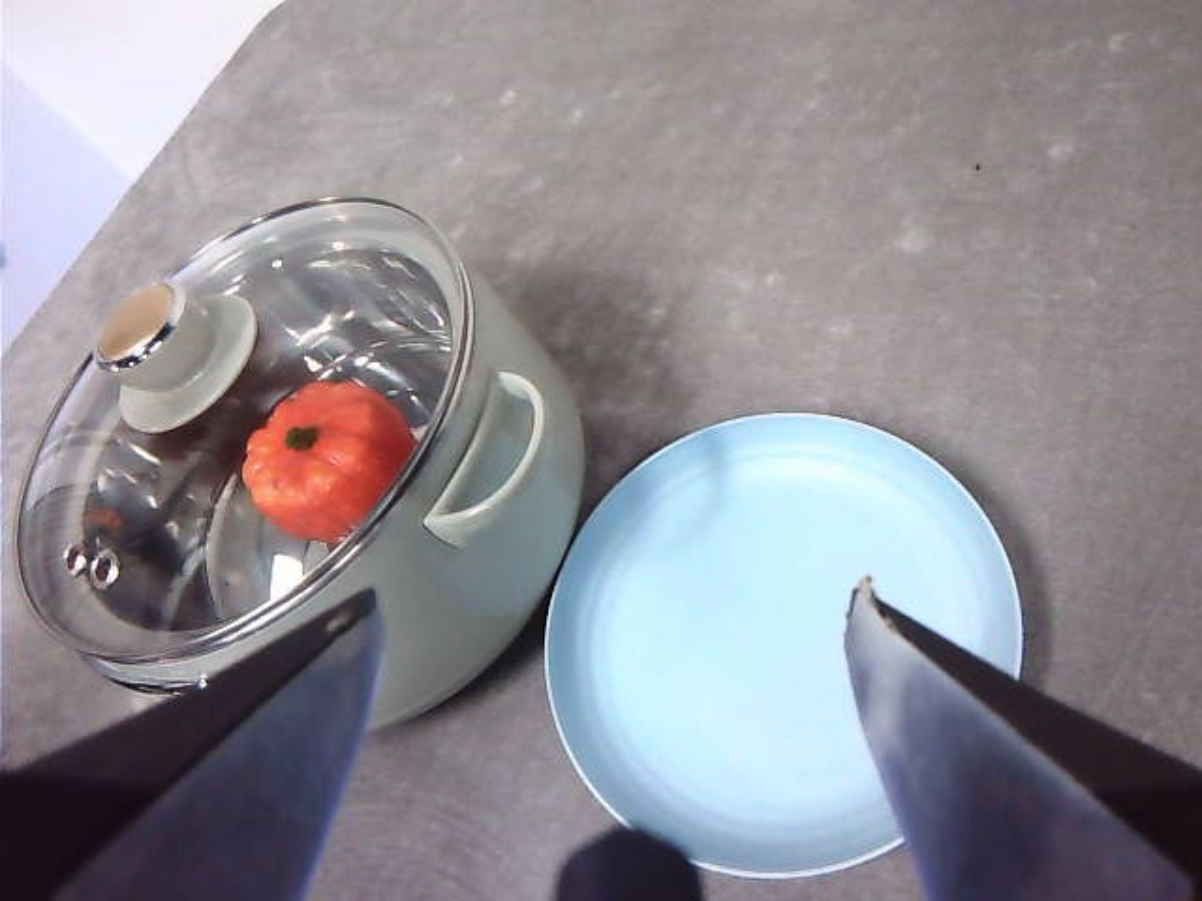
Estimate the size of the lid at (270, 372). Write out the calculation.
Actual size: about 23.1 cm
Opposite edges: (108, 657), (369, 201)
Size in the image = sqrt((369 - 108)^2 + (657 - 201)^2) = 525 px
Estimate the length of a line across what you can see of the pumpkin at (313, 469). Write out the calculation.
Actual size: about 7.7 cm
Opposite edges: (271, 519), (379, 393)
Size in the image = sqrt((379 - 271)^2 + (519 - 393)^2) = 166 px
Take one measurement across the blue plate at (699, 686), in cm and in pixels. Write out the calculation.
Actual size: about 19.6 cm
Opposite edges: (641, 826), (908, 444)
Size in the image = sqrt((908 - 641)^2 + (826 - 444)^2) = 466 px
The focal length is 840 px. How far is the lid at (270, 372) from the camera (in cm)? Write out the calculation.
Distance from the camera = focal length * actual size / size in the image = 840 * 23.1 / 525 = 37.0 cm
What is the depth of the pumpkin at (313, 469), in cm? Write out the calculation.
Distance from the camera = focal length * actual size / size in the image = 840 * 7.7 / 166 = 39.0 cm
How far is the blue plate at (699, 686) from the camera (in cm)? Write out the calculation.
Distance from the camera = focal length * actual size / size in the image = 840 * 19.6 / 466 = 35.3 cm
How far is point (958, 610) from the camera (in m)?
0.347
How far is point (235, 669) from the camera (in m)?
0.099
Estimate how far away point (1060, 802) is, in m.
0.081
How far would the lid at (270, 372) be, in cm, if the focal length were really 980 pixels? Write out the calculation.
Distance from the camera = focal length * actual size / size in the image = 980 * 23.1 / 525 = 43.1 cm
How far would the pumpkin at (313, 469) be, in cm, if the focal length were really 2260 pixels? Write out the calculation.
Distance from the camera = focal length * actual size / size in the image = 2260 * 7.7 / 166 = 104.8 cm
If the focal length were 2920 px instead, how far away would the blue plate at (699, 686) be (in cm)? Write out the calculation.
Distance from the camera = focal length * actual size / size in the image = 2920 * 19.6 / 466 = 122.8 cm
